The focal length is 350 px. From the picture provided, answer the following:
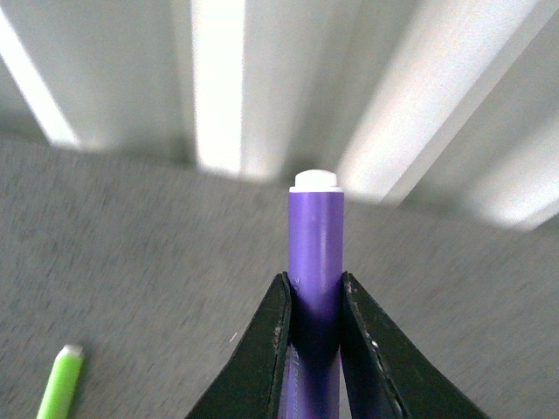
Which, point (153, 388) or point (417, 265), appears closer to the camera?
point (153, 388)

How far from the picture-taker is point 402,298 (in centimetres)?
29.9

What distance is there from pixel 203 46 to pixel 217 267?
0.539 feet

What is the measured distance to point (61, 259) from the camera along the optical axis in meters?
0.266

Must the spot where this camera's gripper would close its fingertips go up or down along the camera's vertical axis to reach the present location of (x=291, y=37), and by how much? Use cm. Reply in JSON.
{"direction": "up", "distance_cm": 13.6}

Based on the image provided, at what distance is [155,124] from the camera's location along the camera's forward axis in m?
0.350

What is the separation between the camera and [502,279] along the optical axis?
328mm

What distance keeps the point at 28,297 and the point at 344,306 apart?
256 millimetres

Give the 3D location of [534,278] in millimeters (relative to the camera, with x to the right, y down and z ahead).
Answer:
(249, 63, 336)

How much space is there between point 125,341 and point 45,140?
21.4 centimetres

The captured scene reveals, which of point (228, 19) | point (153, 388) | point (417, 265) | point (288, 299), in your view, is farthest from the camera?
point (417, 265)

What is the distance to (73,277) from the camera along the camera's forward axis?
0.855ft

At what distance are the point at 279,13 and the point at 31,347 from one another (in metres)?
0.266

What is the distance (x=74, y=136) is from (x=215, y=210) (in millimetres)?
146

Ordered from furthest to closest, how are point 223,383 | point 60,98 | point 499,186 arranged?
point 499,186
point 60,98
point 223,383

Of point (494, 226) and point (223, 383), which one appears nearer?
point (223, 383)

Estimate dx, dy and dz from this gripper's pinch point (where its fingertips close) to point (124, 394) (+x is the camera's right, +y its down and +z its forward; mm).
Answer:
(-109, 95, 122)

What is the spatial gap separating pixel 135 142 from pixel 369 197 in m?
0.245

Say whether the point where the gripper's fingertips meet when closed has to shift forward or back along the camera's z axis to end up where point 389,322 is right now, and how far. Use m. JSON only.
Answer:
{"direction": "back", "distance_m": 0.022}

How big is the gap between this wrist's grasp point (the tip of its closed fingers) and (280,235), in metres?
0.211

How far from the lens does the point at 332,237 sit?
0.089m

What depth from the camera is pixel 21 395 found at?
0.213 m

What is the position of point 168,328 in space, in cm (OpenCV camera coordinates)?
(-8.1, 8.3, 25.2)

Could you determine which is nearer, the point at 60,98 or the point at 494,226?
the point at 60,98

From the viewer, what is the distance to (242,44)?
212mm

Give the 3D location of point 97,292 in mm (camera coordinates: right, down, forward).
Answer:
(-135, 58, 257)

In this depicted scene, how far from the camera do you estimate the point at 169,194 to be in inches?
12.50
